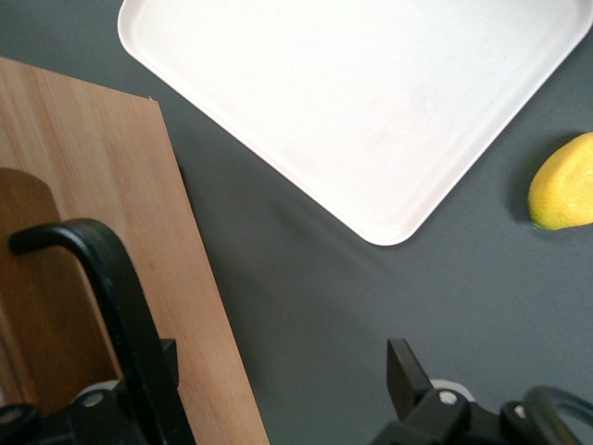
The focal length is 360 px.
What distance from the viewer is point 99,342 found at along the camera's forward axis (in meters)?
0.142

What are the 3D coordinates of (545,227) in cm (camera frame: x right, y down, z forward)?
(20.4, 0.4, 29.5)

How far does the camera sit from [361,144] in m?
0.343

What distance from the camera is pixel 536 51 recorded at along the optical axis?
0.969ft

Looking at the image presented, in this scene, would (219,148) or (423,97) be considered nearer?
(423,97)

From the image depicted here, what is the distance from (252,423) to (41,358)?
154 millimetres

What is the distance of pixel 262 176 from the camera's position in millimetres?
376

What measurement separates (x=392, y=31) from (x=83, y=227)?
0.311m

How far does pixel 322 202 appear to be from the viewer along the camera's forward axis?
0.360 meters

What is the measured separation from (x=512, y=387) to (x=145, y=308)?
0.373m

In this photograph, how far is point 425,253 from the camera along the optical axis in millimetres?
348

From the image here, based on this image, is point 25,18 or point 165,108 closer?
point 165,108

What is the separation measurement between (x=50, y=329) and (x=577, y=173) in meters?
0.343

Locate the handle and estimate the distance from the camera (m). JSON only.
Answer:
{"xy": [111, 278], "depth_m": 0.107}

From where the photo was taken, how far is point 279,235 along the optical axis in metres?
0.383

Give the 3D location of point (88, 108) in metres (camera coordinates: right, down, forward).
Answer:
(-0.111, -0.059, 0.184)

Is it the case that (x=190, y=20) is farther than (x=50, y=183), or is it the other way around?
(x=190, y=20)

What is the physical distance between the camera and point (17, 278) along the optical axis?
12.0 cm
